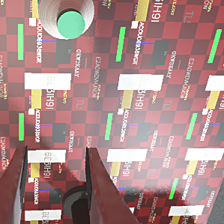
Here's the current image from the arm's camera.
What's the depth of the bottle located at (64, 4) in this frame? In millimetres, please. 340 mm
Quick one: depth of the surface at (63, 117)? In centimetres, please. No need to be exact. 60 cm
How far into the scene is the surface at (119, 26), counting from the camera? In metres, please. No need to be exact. 0.53 m
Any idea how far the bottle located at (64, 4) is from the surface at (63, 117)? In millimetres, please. 292 mm
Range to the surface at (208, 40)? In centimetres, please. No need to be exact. 58 cm
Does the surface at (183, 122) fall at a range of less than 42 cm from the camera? Nope
